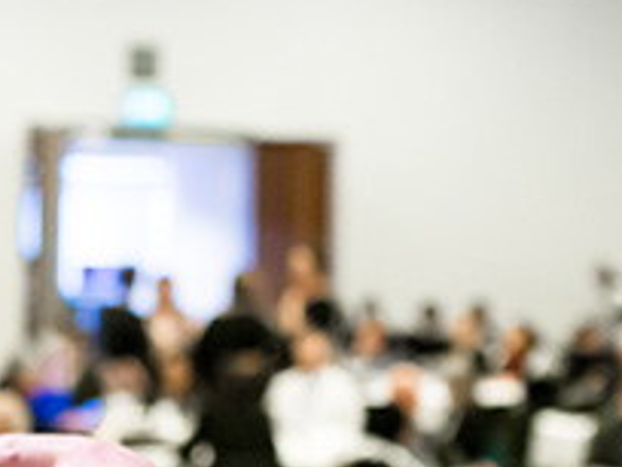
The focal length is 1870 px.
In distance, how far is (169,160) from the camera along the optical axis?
14367mm

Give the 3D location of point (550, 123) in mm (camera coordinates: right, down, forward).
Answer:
(2029, -927, 15865)

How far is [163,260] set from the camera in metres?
14.3

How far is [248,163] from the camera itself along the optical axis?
1460 cm

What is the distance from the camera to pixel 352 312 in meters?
14.8

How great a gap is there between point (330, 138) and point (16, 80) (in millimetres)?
2557

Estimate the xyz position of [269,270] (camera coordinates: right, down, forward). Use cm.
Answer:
(-32, 29, 1463)

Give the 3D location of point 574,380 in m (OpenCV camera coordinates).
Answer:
(1.52, 0.84, 10.73)

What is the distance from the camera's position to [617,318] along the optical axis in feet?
50.3

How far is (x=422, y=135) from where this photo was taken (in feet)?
50.2

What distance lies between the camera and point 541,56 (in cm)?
1583

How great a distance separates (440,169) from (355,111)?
913 millimetres

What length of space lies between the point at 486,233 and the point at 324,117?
176cm

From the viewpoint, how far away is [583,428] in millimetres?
9168

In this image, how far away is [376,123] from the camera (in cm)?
1509
